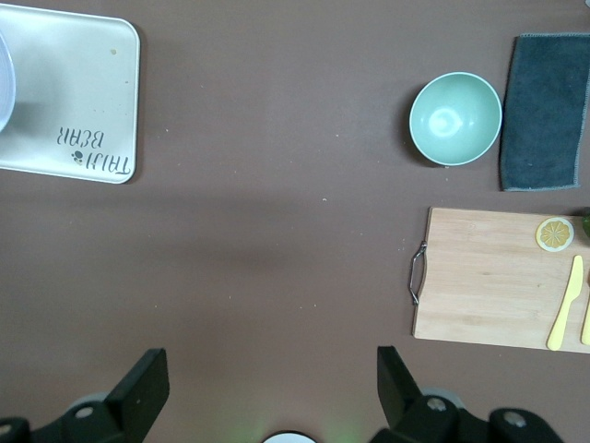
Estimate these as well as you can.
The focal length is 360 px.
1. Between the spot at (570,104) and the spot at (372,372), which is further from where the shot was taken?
the spot at (372,372)
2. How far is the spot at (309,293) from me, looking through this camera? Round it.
roughly 0.64 m
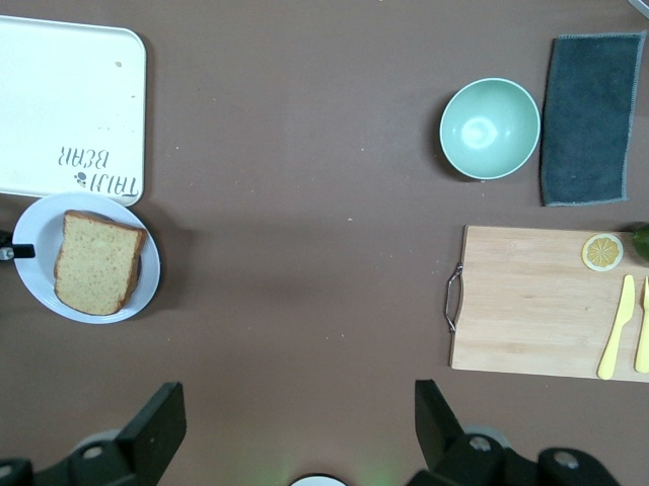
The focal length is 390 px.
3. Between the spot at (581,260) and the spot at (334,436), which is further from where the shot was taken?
the spot at (334,436)
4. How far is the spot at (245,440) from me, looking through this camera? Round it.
roughly 0.70 m
